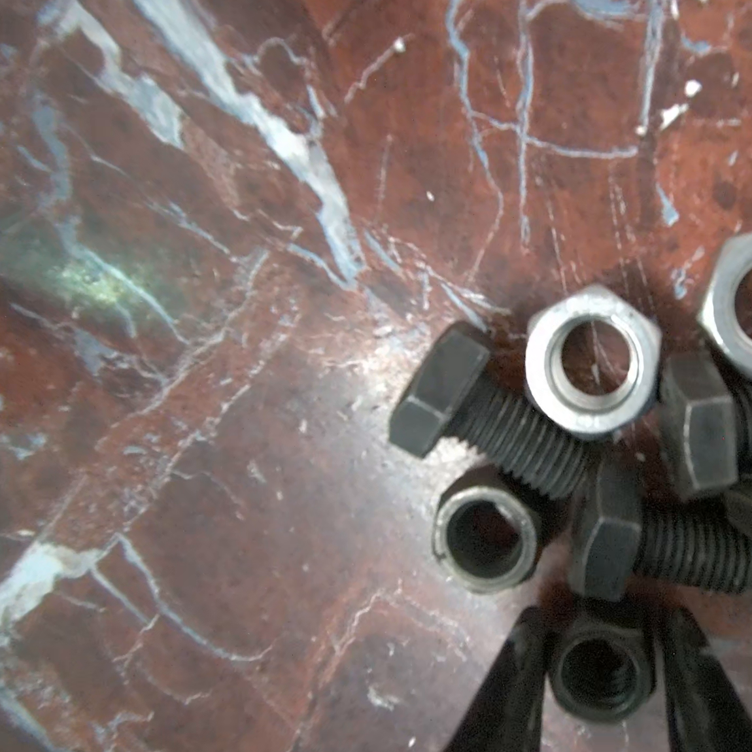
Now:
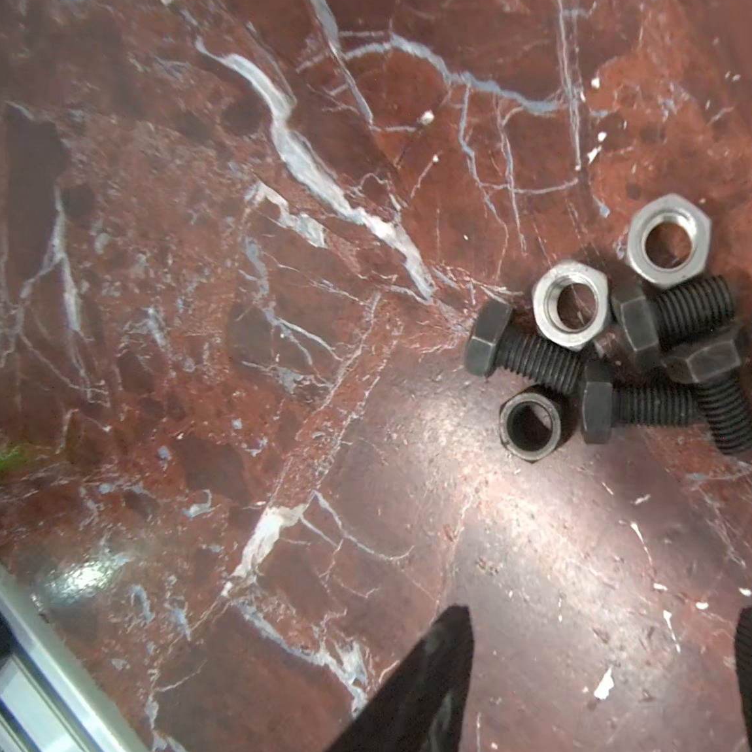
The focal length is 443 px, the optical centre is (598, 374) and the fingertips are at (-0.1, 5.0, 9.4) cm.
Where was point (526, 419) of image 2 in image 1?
[480, 517]
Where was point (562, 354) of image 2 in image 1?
[560, 441]
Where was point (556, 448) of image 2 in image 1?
[522, 579]
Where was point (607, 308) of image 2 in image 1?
[651, 386]
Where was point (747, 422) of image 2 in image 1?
out of view
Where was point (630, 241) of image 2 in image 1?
[713, 284]
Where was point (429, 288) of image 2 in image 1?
[354, 263]
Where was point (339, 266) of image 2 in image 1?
[201, 187]
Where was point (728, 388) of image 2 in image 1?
out of view
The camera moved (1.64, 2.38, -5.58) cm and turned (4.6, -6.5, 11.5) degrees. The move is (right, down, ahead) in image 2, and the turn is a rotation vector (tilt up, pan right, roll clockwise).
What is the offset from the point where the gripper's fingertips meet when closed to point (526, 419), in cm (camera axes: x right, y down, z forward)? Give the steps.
In image 1: (480, 517)
Lens distortion: small
With the camera's turn undone = (480, 517) rotated by (-4.6, 6.5, -11.5) degrees = (564, 570)
Disparity in y = 570 - 419 = 151 px
Pixels from centre = 570 - 374 = 196 px
Depth = (focal length × move down - pixels from centre × move ahead) / disparity = (443 × 2.38 - 196 × (-5.58)) / 151 = (1054.34 - (-1093.68)) / 151 = 2148.02 / 151 = 14.2 cm
Right of the camera = (x - centre x) × depth / focal length = (526 - 598) × 14.2 / 443 = -2.3 cm
Down from the camera = (y - centre y) × depth / focal length = (419 - 374) × 14.2 / 443 = 1.4 cm
From the fingertips = (right, down, depth) - fingertips = (-2.3, 1.4, 14.2) - (-0.1, 5.0, 9.4) = (-2.2, -3.6, 4.8) cm
Between the fingers? no
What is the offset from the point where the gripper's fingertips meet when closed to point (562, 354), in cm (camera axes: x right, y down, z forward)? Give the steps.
In image 1: (560, 441)
Lens distortion: small
With the camera's turn undone = (560, 441) rotated by (-4.6, 6.5, -11.5) degrees = (628, 479)
Disparity in y = 479 - 354 = 125 px
Pixels from centre = 479 - 374 = 105 px
Depth = (focal length × move down - pixels from centre × move ahead) / disparity = (443 × 2.38 - 105 × (-5.58)) / 125 = (1054.34 - (-585.9)) / 125 = 1640.24 / 125 = 13.1 cm
Right of the camera = (x - centre x) × depth / focal length = (562 - 598) × 13.1 / 443 = -1.1 cm
Down from the camera = (y - centre y) × depth / focal length = (354 - 374) × 13.1 / 443 = -0.6 cm
From the fingertips = (right, down, depth) - fingertips = (-1.1, -0.6, 13.1) - (-0.1, 5.0, 9.4) = (-1.0, -5.6, 3.7) cm
Between the fingers? no
